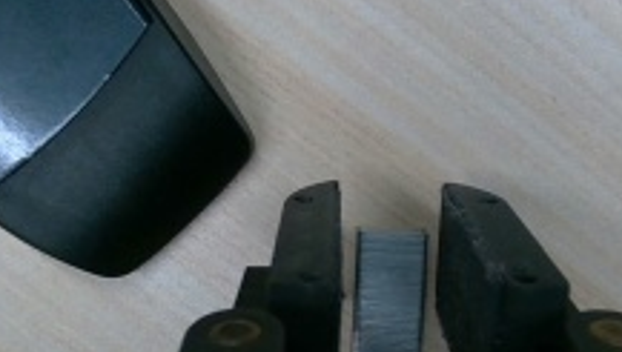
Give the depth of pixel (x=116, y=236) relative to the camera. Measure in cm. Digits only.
11.5
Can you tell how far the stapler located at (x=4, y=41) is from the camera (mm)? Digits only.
110
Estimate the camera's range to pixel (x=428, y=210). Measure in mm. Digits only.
118
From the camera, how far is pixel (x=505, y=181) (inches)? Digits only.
4.6
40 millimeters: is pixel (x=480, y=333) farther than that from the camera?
yes
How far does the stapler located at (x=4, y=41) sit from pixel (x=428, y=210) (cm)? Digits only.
8.1
